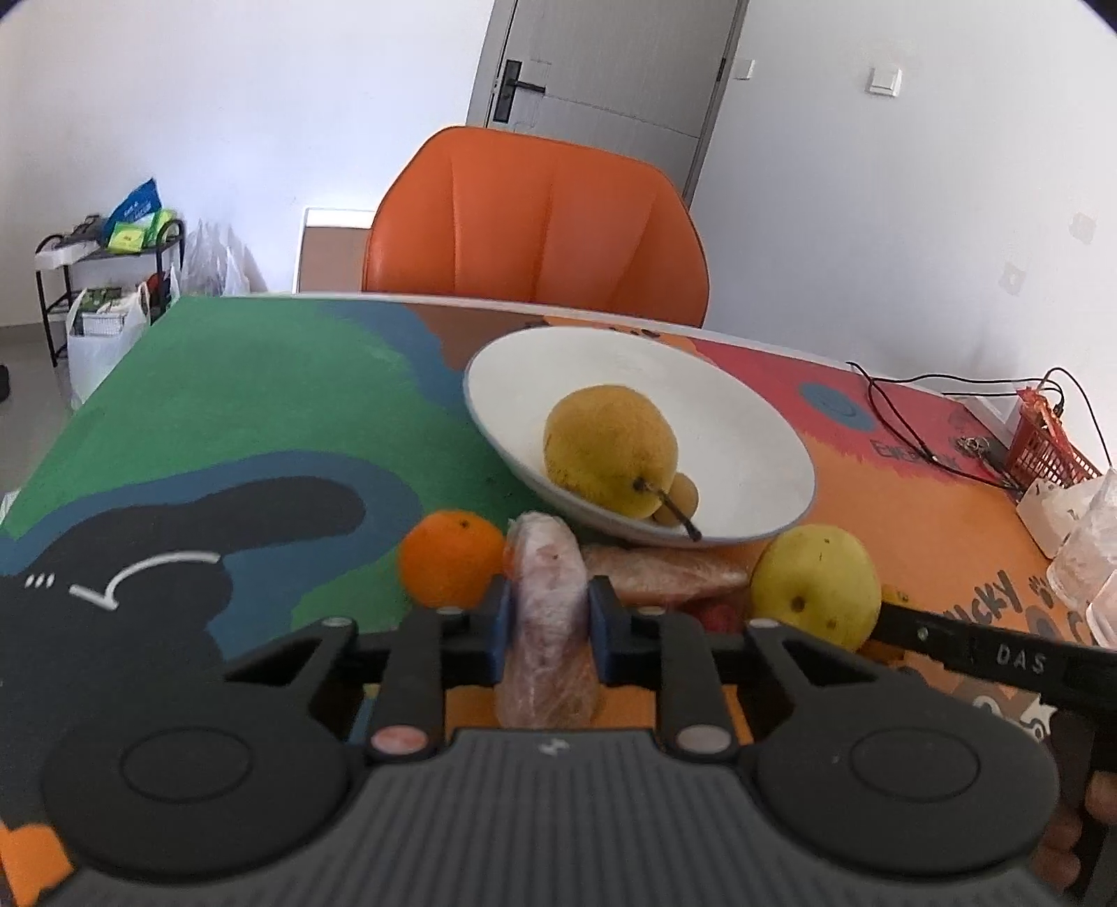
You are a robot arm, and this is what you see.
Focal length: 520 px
Prompt: For my lab report, what is the width of the yellow pear near 611,448?
Response: about 6.0cm

Prompt: depth of the yellow pear near 611,448
Response: about 20.5cm

Prompt: If you measured straight from the yellow pear near 611,448 to the white bowl near 750,467 with a ruler, what would you get?
Response: about 13.6cm

Prompt: Find which of the white bowl and the small orange lies farther from the camera.
Response: the white bowl

